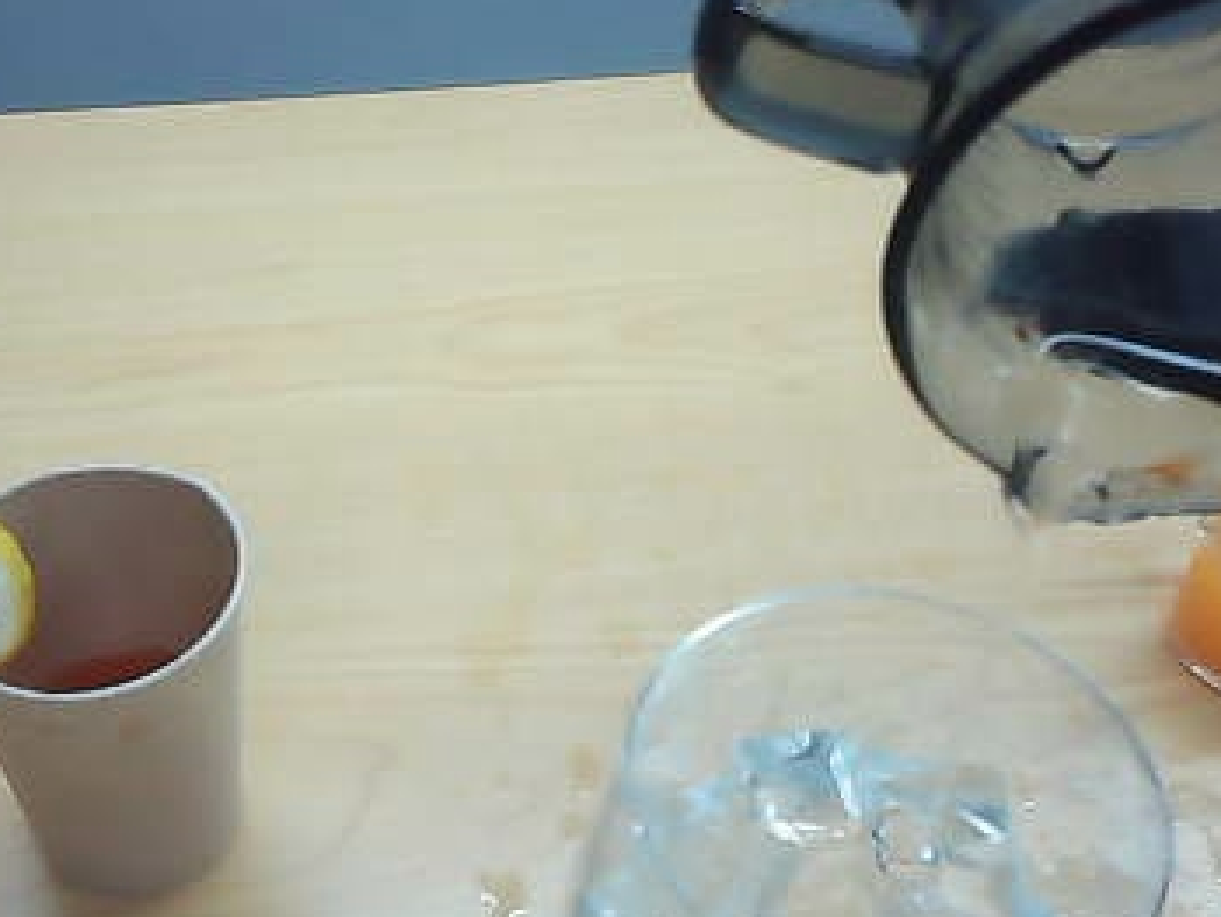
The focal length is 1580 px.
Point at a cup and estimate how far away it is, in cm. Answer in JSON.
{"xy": [109, 723], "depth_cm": 34.4}
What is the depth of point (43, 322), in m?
0.582
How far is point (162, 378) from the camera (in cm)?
56.0
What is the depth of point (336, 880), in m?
0.412
